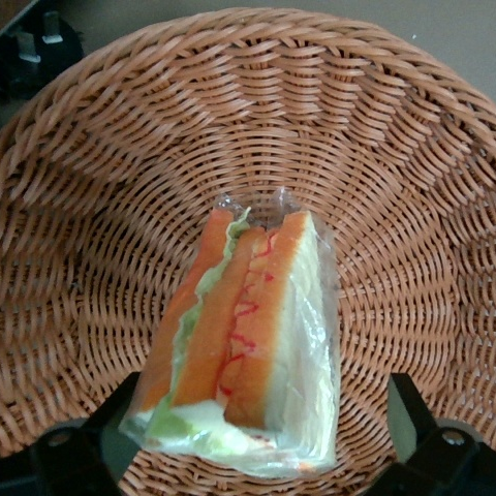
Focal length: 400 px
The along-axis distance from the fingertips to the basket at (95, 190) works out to 5.6 cm.
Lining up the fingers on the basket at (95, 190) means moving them 9.5 cm to the left and 7.7 cm up.
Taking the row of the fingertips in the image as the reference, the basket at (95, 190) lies above it.
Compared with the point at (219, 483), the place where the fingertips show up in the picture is higher.
